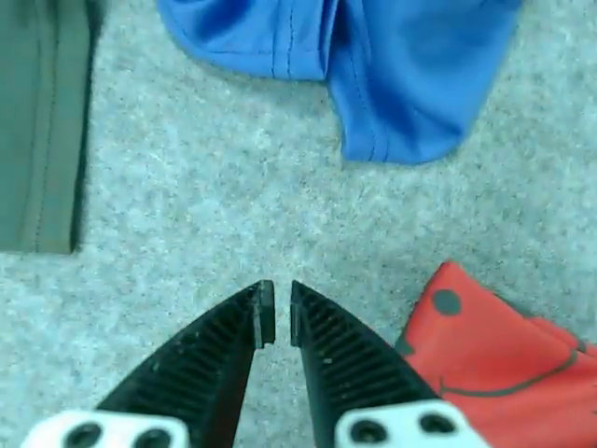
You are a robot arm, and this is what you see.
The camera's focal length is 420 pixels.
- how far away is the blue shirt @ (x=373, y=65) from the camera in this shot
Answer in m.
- 0.14 meters.
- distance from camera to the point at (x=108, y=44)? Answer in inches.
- 6 inches.
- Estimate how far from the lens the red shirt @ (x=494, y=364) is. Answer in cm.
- 17 centimeters.
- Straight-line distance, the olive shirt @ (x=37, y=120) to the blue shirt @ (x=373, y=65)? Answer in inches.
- 5 inches.
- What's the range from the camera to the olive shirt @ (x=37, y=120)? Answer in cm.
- 15 centimeters.
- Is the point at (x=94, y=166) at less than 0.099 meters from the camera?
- Nope.
